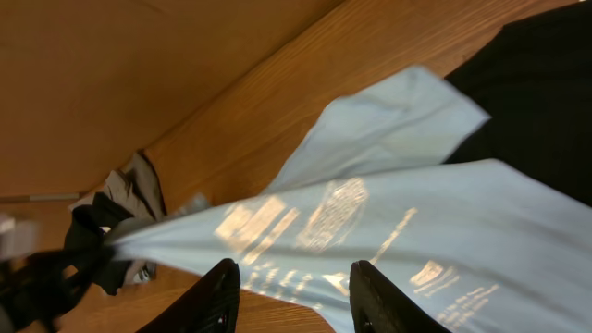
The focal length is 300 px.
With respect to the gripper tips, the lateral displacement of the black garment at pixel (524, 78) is 28 cm right.
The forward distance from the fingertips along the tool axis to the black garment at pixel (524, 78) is 31 cm.
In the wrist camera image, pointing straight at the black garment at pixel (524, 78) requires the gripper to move up.
